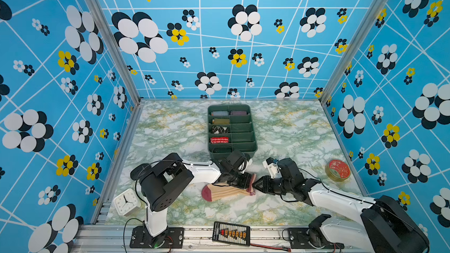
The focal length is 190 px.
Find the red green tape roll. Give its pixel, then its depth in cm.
(339, 168), 89.5 cm
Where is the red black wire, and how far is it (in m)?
(255, 245), 0.728 m
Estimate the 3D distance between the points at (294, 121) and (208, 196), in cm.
63.6
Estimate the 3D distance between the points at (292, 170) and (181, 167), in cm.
40.2
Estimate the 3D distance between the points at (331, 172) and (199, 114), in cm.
73.2
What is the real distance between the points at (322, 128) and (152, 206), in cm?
97.5
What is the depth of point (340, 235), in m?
0.57
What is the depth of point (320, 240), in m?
0.66
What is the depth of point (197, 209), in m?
0.82
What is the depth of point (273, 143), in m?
1.03
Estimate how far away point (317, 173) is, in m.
0.92
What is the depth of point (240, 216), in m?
0.81
